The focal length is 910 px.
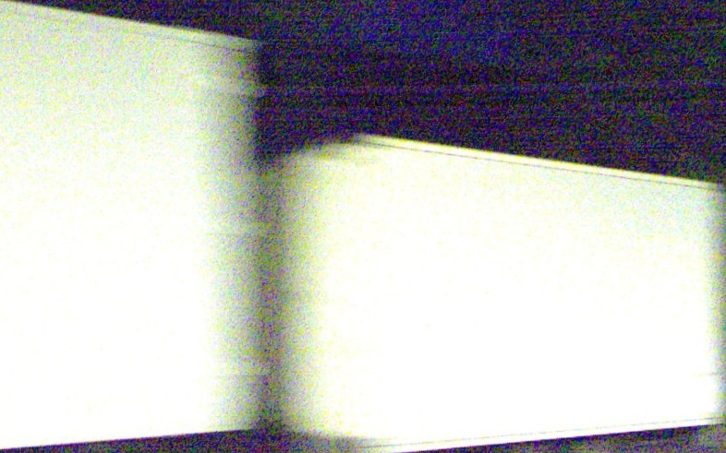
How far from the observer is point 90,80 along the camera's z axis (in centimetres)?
526

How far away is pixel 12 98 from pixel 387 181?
2.76 m

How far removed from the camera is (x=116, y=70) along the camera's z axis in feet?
17.7

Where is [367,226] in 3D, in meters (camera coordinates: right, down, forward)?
(0.01, 0.01, 6.54)

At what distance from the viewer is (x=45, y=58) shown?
512 centimetres

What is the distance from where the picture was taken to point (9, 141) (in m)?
4.92

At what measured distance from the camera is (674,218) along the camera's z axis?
349 inches

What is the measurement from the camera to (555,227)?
783 centimetres

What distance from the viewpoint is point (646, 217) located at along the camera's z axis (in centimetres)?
860

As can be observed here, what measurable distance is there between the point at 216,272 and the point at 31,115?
1.47 m

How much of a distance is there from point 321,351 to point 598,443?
2.87 meters

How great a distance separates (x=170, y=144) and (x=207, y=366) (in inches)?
53.1

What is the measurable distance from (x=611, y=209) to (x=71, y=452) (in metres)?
5.05

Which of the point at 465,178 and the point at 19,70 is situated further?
the point at 465,178

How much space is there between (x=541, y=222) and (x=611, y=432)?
2.02 m

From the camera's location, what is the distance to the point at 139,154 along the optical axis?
5.42 meters

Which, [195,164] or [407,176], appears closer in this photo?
[195,164]

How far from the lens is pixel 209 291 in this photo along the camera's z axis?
18.7 feet

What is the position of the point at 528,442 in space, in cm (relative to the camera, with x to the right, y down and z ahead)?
(135, 174, 772)

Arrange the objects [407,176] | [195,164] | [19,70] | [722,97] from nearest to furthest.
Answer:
[19,70]
[195,164]
[407,176]
[722,97]

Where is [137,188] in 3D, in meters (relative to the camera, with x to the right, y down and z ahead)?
(-1.37, -0.22, 5.41)

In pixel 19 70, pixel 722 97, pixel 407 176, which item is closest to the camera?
pixel 19 70
